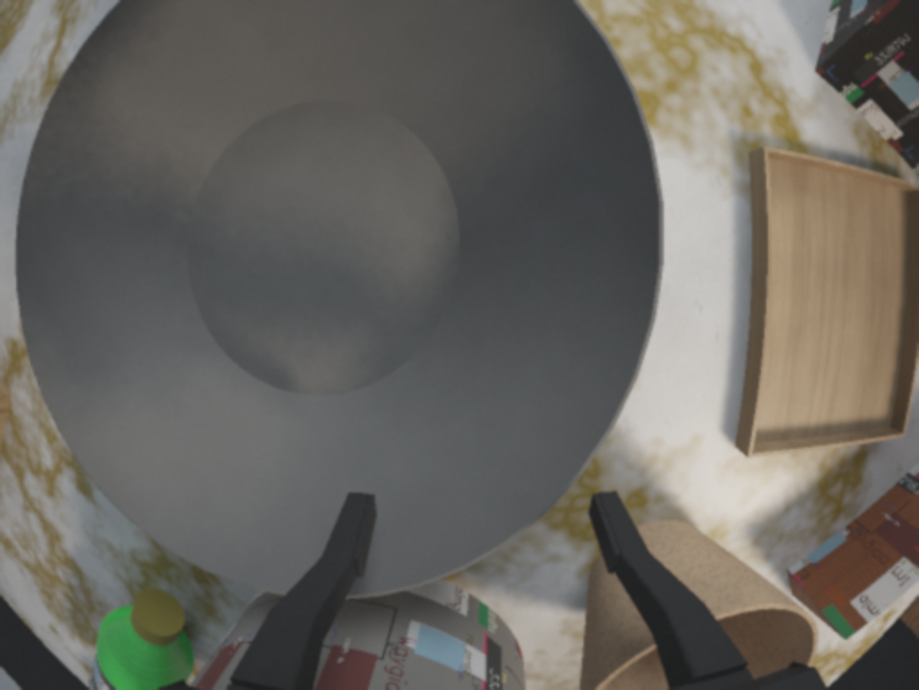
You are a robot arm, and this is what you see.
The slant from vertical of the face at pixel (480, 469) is 41 deg.
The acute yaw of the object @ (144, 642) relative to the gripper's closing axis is 56 deg.
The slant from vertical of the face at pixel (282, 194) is 90 deg.
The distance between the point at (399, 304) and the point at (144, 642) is 22.9 cm.
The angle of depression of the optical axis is 79 deg.
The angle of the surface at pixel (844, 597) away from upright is 0 deg.
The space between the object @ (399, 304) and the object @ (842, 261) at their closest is 7.9 cm.
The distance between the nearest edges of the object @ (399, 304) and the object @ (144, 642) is 9.1 cm.
